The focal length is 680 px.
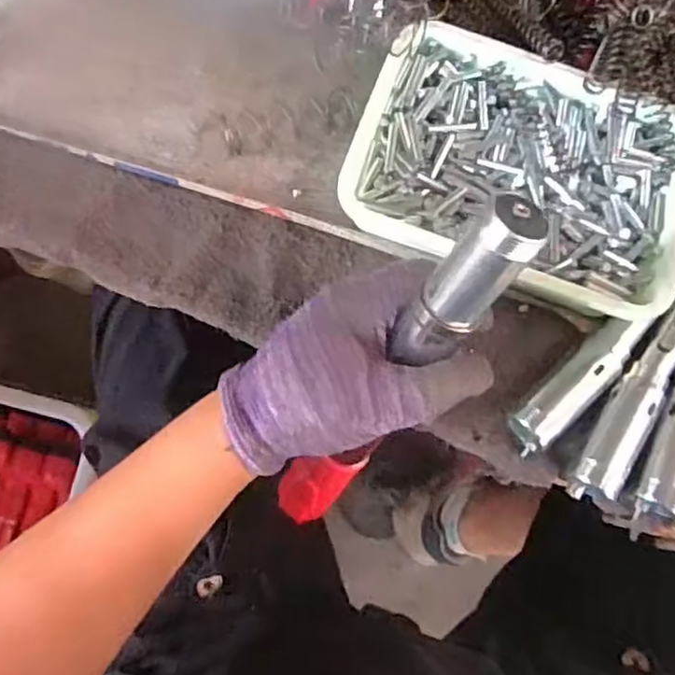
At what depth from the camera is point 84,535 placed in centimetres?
31.7

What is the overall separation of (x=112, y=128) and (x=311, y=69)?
12.1cm

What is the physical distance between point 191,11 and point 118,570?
307 mm

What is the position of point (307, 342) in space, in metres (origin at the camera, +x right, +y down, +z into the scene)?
(-0.014, 0.001, 0.303)

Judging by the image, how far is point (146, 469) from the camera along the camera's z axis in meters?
0.327

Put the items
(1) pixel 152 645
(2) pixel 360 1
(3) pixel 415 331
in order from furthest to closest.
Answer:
(1) pixel 152 645 → (2) pixel 360 1 → (3) pixel 415 331

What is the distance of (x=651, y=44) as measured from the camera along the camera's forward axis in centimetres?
33.7

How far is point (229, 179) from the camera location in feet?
1.218

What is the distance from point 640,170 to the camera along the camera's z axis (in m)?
0.366

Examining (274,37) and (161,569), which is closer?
(161,569)

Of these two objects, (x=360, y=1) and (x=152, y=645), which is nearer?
(x=360, y=1)

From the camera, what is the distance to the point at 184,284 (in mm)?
365

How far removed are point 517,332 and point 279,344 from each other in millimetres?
134

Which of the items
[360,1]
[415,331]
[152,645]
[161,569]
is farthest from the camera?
[152,645]

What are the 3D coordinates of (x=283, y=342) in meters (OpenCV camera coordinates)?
(-0.026, 0.001, 0.317)

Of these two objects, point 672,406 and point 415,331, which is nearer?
point 415,331

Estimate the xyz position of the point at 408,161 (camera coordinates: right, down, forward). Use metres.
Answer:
(0.038, -0.096, 0.360)

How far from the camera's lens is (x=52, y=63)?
38.0 centimetres

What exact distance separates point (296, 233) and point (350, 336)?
0.100 meters

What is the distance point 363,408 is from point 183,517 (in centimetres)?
10.3

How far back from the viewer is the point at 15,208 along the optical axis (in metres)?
0.366

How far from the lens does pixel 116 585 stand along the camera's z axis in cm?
32.1

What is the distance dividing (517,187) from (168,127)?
0.201m
